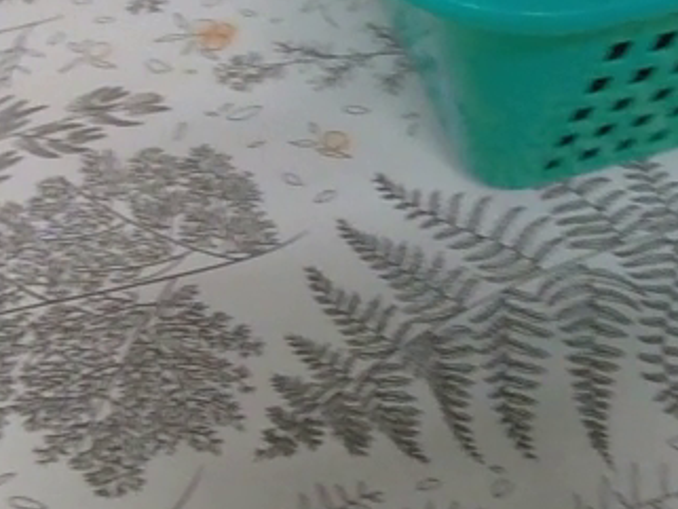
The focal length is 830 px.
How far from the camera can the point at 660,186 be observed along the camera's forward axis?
24.0 cm

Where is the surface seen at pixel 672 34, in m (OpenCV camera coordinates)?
(0.071, -0.047, 0.172)

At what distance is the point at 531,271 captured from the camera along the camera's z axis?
0.745 ft

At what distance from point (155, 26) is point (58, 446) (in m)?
0.15

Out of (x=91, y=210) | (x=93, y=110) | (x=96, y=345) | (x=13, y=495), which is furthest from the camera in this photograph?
(x=93, y=110)

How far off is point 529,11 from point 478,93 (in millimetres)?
49

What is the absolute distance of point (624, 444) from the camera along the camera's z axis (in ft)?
0.66

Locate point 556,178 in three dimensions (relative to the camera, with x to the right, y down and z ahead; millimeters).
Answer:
(62, -22, 236)

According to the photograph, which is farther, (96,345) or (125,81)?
(125,81)

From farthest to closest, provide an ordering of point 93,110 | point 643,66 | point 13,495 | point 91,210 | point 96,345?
1. point 93,110
2. point 91,210
3. point 96,345
4. point 13,495
5. point 643,66

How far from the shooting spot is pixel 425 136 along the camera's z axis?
25.5 centimetres

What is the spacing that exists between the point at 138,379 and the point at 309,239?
6.0cm

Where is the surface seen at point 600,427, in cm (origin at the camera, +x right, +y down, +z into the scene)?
(6.3, 4.1, 20.3)

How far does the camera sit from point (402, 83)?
10.50 inches

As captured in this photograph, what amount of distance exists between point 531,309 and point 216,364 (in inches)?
3.30

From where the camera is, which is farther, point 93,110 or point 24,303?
point 93,110

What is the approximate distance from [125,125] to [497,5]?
16.0 centimetres

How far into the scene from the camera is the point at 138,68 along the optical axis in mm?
276

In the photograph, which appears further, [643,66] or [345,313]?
[345,313]

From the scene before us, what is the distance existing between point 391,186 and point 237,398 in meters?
0.08

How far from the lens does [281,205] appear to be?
0.796 ft

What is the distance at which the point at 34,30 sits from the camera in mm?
290

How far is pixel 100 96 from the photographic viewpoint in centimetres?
27.0
